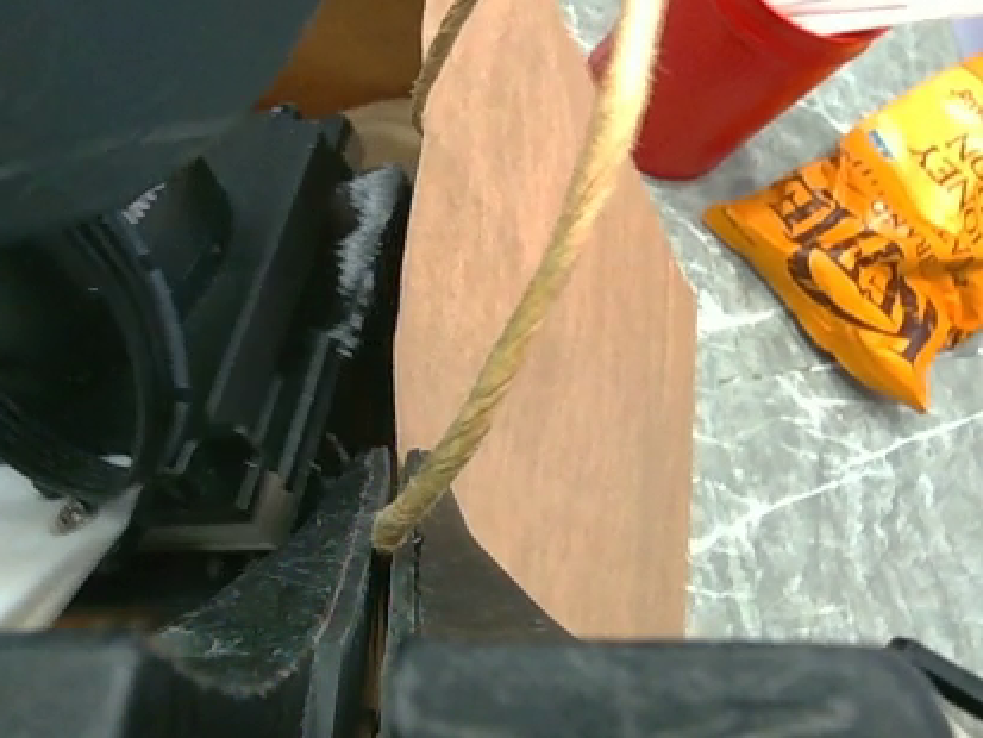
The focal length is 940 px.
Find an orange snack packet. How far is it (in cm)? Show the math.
Pixel: (948, 213)
Edges: (858, 127), (977, 330)
Size in pixels = sqrt((977 - 858)^2 + (330 - 127)^2) = 235 px
Actual size ≈ 14.7 cm
Depth = focal length * actual size / size in pixels = 940 * 14.7 / 235 = 58.8 cm
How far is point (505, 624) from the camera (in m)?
0.080
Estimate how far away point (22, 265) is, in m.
0.117
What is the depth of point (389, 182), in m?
0.184
